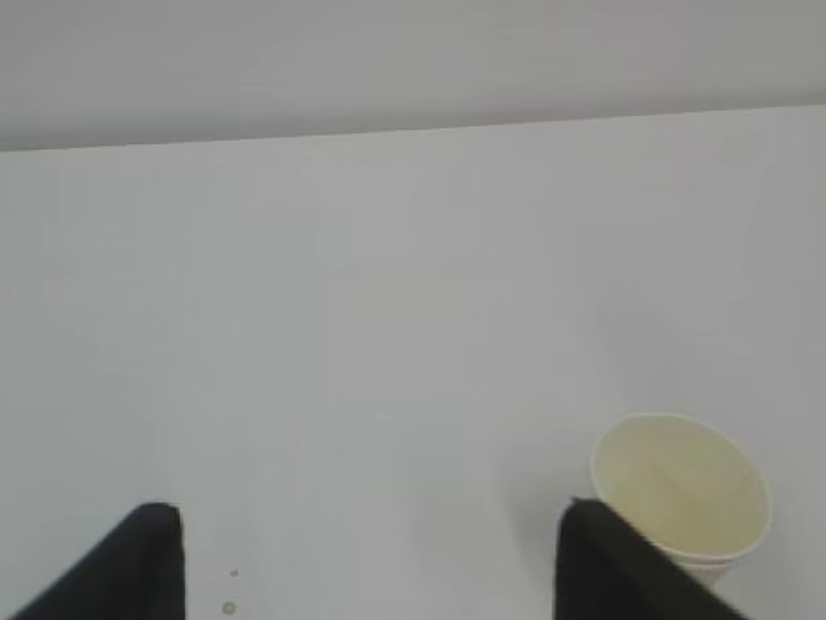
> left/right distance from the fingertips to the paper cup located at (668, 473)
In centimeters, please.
13.9cm to the right
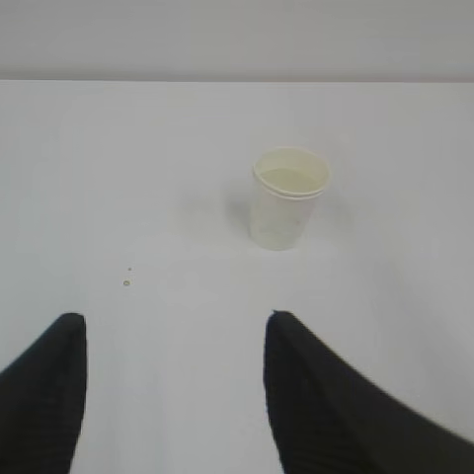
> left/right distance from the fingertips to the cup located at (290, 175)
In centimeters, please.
12.4cm to the right
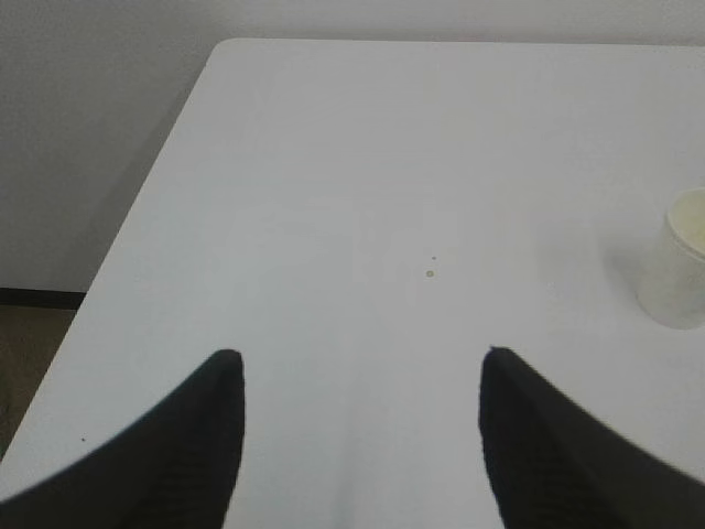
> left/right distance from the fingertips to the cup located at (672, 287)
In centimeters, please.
22.0cm to the right
